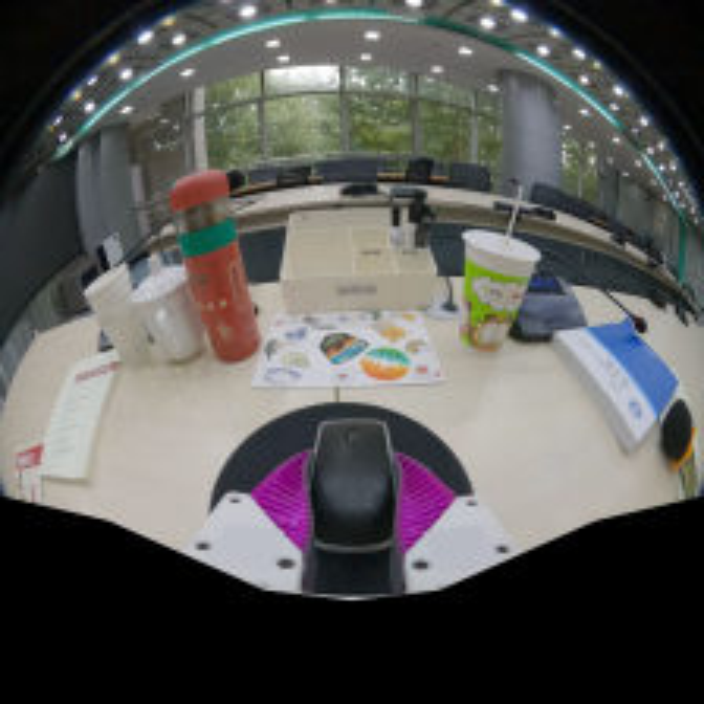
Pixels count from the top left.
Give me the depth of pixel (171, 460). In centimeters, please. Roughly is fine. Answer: Approximately 21 centimetres.
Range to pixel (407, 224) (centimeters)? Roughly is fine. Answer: 38 centimetres, roughly.
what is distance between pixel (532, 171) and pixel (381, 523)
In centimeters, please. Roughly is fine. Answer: About 417 centimetres.
